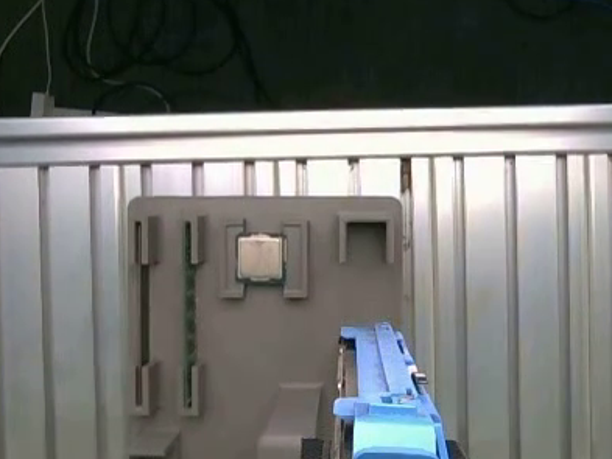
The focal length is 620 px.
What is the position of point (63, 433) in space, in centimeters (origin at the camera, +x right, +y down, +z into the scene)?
(-18.5, 15.6, 48.5)

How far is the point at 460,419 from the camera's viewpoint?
46.1cm

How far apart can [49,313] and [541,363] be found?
1.237 feet

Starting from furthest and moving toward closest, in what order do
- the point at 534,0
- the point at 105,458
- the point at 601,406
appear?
the point at 534,0 → the point at 105,458 → the point at 601,406

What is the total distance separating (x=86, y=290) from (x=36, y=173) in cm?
9.7

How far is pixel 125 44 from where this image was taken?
4.318 feet

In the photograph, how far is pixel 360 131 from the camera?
0.465 m

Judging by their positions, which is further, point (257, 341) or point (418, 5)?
point (418, 5)

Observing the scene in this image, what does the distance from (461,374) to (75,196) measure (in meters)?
0.323

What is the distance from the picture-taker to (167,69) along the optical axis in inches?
51.52

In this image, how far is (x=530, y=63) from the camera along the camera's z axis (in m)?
1.254

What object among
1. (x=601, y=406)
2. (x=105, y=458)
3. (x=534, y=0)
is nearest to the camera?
(x=601, y=406)

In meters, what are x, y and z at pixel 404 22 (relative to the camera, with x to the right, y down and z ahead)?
(0.205, -0.432, 1.268)

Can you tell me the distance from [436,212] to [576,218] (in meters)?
0.107

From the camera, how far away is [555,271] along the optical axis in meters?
0.454

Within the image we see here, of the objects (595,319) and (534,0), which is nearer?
(595,319)

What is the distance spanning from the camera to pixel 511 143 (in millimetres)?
456

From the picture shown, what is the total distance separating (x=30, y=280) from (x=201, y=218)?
145 millimetres

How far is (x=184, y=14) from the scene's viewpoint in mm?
1304

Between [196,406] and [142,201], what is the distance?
15.5 centimetres

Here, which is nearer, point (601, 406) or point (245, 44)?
point (601, 406)

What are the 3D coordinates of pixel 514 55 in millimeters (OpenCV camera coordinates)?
(437, -366, 1256)

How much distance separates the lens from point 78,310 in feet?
1.583
